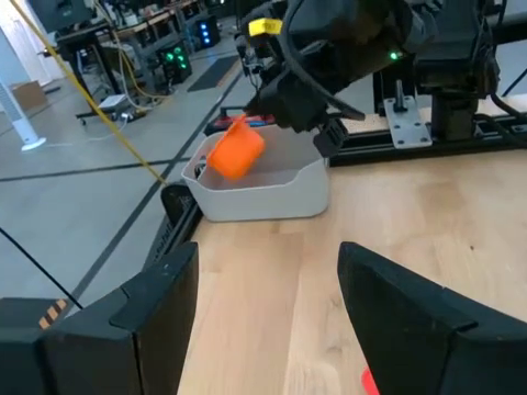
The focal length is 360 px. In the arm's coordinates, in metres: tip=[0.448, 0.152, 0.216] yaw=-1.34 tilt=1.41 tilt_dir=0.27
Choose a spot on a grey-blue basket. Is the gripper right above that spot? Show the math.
Grey-blue basket: at (266, 190)
Where the gripper would land: below the image
Offset right in the image ≈ -0.010 m
Offset up in the image ≈ 0.316 m
Image right, in the arm's axes = (cos(yaw), sin(yaw)) = (cos(-1.34), sin(-1.34)) = (0.229, -0.973)
Image up, in the arm's axes = (-sin(yaw), cos(yaw)) = (0.973, 0.229)
Move = offset right × image right + offset up × image up = -0.010 × (0.229, -0.973) + 0.316 × (0.973, 0.229) = (0.305, 0.082) m
New position = tip + move = (0.448, 0.152) + (0.305, 0.082) = (0.753, 0.234) m
Distance to move = √(0.305² + 0.082²) = 0.316 m
Lined up (within 0.02 m)? 0.316 ≥ 0.02, so no
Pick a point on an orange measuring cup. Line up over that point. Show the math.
Orange measuring cup: at (235, 151)
Where the gripper would land: below the image
Offset right in the image ≈ -0.041 m
Offset up in the image ≈ 0.378 m
Image right, in the arm's axes = (cos(yaw), sin(yaw)) = (cos(-1.34), sin(-1.34)) = (0.229, -0.973)
Image up, in the arm's axes = (-sin(yaw), cos(yaw)) = (0.973, 0.229)
Move = offset right × image right + offset up × image up = -0.041 × (0.229, -0.973) + 0.378 × (0.973, 0.229) = (0.358, 0.126) m
New position = tip + move = (0.448, 0.152) + (0.358, 0.126) = (0.806, 0.278) m
Distance to move = √(0.358² + 0.126²) = 0.380 m
Lined up before the move (within 0.02 m)? 0.380 ≥ 0.02, so no
